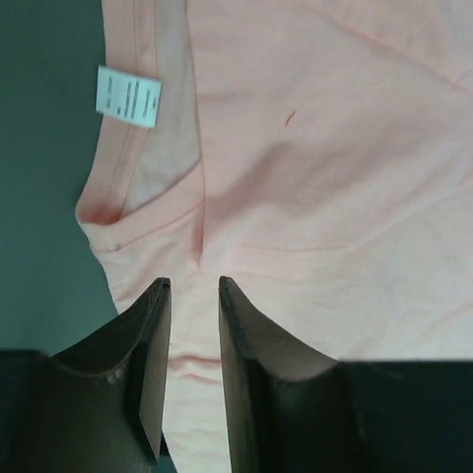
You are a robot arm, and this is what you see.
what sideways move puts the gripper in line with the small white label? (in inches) left 1.4
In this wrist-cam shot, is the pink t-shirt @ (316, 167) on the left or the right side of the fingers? right
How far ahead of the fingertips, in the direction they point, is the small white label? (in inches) 4.4
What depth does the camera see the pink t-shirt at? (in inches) 9.4
